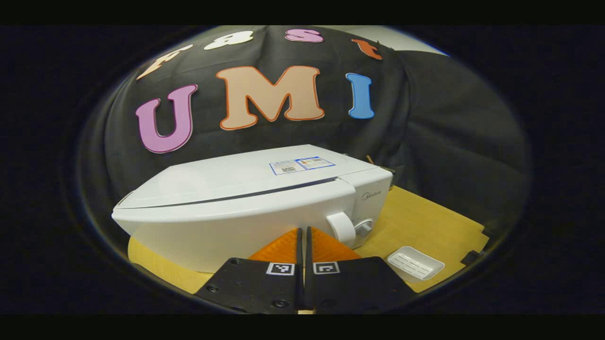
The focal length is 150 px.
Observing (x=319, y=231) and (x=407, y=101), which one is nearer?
(x=319, y=231)

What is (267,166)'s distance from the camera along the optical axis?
22.7 centimetres

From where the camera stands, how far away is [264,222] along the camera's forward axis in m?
0.130

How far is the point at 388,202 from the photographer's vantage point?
460 millimetres

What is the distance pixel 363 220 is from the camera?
0.206m

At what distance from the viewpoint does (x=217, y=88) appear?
1.146 ft

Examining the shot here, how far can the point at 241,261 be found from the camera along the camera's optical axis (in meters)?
0.071

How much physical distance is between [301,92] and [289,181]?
0.428m

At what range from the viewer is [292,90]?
17.36 inches

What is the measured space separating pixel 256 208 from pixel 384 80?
2.623ft

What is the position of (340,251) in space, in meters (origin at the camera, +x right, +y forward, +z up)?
(0.028, 0.096, -0.067)

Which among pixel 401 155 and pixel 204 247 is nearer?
pixel 204 247

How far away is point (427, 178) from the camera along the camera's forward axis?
0.652 meters

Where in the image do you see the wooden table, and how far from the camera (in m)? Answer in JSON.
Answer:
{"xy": [425, 222], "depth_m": 0.324}

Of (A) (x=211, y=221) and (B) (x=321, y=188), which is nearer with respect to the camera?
(A) (x=211, y=221)

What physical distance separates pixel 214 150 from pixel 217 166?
244 mm

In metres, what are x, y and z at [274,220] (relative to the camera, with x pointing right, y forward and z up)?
(-0.026, 0.132, -0.050)

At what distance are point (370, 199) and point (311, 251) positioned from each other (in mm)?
128
